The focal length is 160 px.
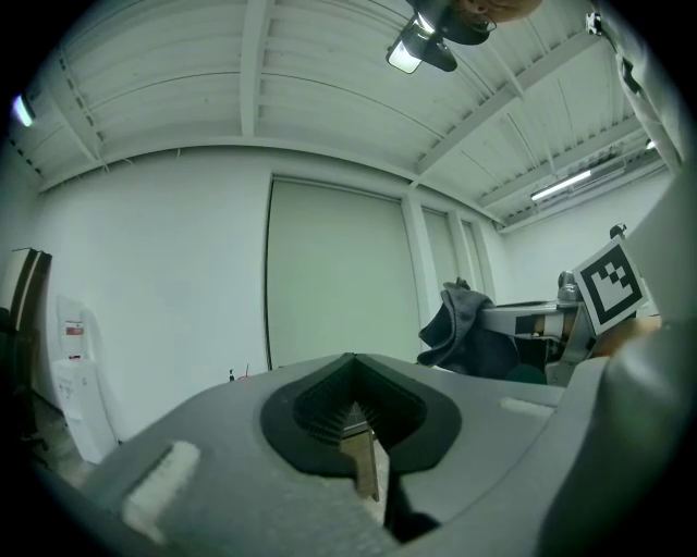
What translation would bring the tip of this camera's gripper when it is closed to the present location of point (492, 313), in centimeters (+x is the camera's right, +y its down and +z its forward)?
(16.4, -0.6, 4.6)

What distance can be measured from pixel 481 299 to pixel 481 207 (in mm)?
3204

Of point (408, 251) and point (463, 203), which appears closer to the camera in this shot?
point (408, 251)

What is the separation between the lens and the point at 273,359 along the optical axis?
1.119 m

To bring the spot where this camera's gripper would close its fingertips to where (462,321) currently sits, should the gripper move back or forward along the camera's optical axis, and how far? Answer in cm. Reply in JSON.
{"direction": "forward", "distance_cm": 5.4}

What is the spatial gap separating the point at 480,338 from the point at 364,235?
5.046 ft

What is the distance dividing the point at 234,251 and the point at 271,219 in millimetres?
466

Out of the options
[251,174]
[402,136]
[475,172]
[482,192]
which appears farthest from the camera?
[482,192]

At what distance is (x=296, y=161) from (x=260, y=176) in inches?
14.51

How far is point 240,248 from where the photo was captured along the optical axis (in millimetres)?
1024

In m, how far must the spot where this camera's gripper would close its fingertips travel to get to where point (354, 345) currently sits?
1.386

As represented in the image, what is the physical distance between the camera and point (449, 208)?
7.169 ft

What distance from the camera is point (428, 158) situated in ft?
4.954

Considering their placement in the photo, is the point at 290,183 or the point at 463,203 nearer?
the point at 290,183

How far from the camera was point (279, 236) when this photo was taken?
1.317 metres

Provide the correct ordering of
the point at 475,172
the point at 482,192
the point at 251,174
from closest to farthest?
1. the point at 251,174
2. the point at 475,172
3. the point at 482,192

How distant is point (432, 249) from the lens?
2.007 meters

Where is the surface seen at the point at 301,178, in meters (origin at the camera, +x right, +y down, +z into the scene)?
(-0.472, -0.945, 1.459)

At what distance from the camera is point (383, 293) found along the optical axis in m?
1.580

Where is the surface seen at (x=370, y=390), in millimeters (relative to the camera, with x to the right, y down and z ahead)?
(13, 70, 86)

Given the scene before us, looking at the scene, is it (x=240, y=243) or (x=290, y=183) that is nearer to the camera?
(x=240, y=243)

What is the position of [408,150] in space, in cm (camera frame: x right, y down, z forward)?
(65.8, -135.8, 149.0)

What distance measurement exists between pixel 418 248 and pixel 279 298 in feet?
4.858

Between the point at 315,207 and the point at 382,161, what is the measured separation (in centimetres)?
85.0

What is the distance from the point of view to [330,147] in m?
1.264

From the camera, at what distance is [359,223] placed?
1.636m

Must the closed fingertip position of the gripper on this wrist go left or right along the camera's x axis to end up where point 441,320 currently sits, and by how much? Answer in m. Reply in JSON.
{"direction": "right", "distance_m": 0.107}
